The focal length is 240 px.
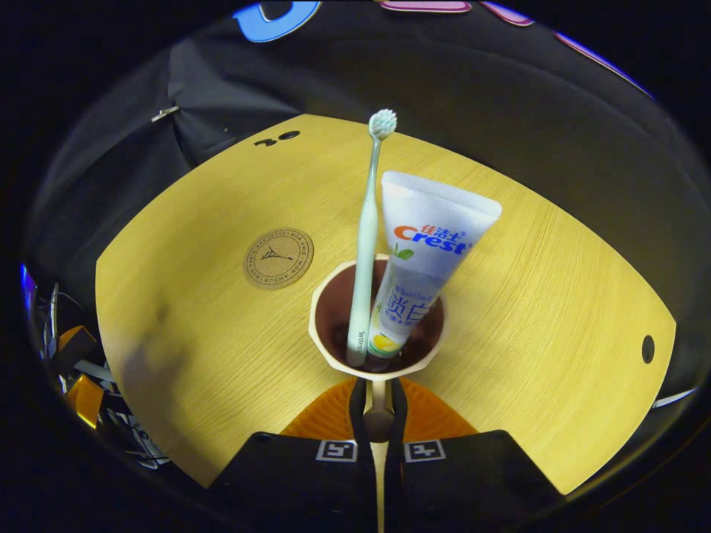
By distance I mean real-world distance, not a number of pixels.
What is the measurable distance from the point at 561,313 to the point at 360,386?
0.749 ft

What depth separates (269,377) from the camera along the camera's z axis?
0.184 metres

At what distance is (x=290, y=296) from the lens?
9.08 inches

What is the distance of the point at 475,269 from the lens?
225 mm

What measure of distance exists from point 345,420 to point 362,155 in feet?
1.355

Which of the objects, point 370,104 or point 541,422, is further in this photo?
point 370,104

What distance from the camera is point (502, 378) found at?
0.157 m

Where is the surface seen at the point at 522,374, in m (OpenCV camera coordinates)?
(0.149, 0.111, 0.155)

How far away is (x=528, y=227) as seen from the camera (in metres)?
0.250

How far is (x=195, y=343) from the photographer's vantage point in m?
0.211

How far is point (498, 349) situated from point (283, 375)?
19.5 cm

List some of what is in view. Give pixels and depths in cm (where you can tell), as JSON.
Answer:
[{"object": "round brown coaster", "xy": [278, 257], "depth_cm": 26.2}, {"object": "white toothpaste tube", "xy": [423, 252], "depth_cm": 7.8}, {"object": "wooden desktop", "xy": [530, 296], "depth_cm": 19.8}, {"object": "pale green toothbrush", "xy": [367, 237]}, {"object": "beige cup", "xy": [376, 363], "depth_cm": 13.2}]

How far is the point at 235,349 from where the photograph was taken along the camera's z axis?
0.666 feet

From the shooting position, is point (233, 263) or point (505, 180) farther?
point (505, 180)

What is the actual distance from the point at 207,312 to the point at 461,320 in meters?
0.271

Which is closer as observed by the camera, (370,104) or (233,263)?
(233,263)

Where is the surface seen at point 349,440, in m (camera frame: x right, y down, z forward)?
(-0.004, 0.074, 0.066)

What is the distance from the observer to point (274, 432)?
0.150 metres
